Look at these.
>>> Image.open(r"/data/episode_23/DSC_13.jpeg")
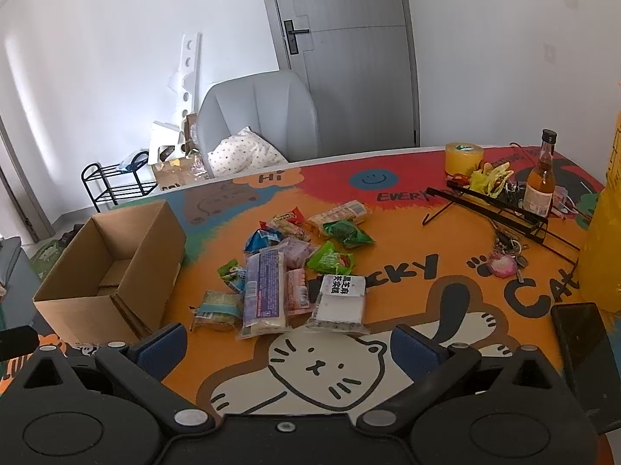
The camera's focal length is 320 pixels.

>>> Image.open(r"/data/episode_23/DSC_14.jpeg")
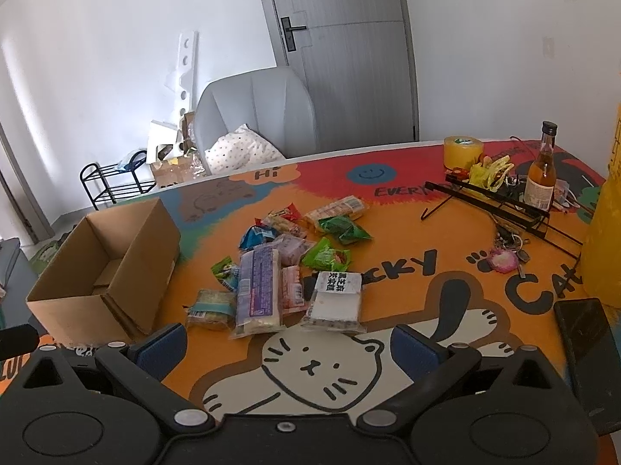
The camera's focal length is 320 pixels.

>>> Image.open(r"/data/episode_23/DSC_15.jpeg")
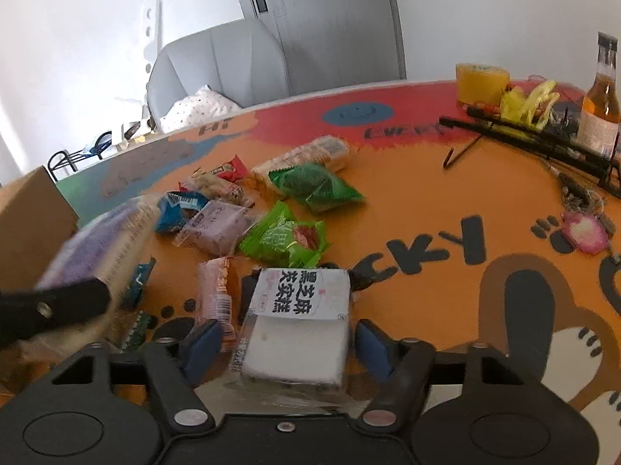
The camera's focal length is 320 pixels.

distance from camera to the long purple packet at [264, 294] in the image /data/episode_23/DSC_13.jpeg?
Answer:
14.3 in, roughly.
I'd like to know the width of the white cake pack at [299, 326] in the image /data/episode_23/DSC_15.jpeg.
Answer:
Something like 2.1 in.
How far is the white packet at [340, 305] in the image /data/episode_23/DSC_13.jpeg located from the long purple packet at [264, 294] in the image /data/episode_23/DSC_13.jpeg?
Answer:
3.4 in or so.
